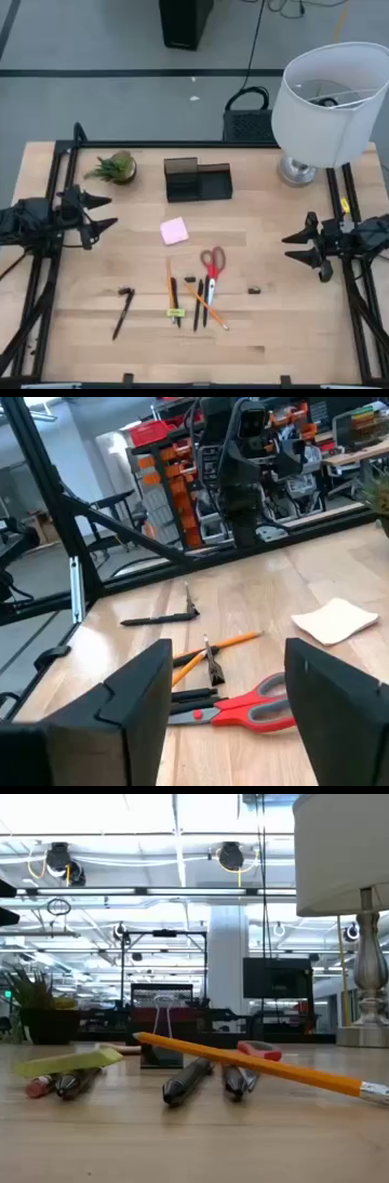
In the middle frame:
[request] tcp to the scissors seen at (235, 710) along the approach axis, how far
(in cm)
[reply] 17.1 centimetres
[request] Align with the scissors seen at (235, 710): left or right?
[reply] Right
